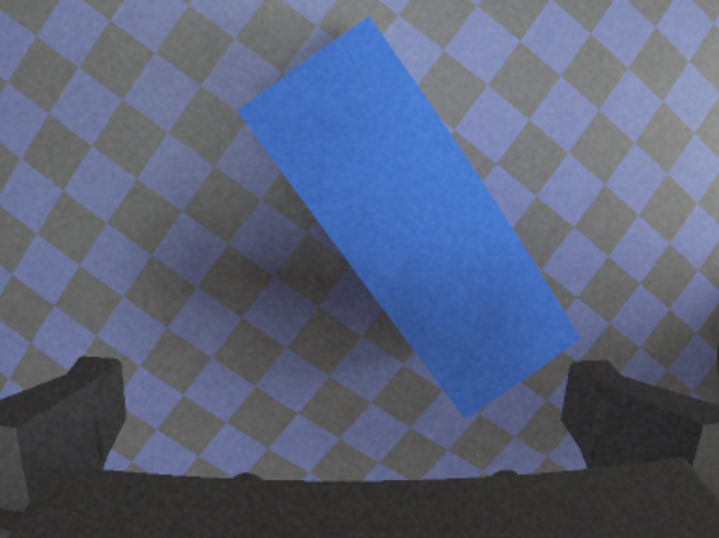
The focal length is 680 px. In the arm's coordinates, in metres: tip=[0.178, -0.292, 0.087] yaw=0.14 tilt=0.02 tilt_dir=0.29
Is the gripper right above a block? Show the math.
Block: pixel (411, 217)
Spot straight below the gripper: (322, 242)
Offset right in the picture ≈ 0.025 m
Offset up in the picture ≈ 0.025 m
Picture right, in the arm's axes = (cos(yaw), sin(yaw)) = (cos(0.14), sin(0.14)) = (0.990, 0.140)
Picture up, in the arm's axes = (-sin(yaw), cos(yaw)) = (-0.140, 0.990)
Move = offset right × picture right + offset up × picture up = 0.025 × (0.990, 0.140) + 0.025 × (-0.140, 0.990) = (0.021, 0.028) m
Target = tip + move = (0.178, -0.292) + (0.021, 0.028) = (0.199, -0.264) m
Distance to move = √(0.021² + 0.028²) = 0.035 m
Lined up (within 0.02 m)? 0.035 ≥ 0.02, so no
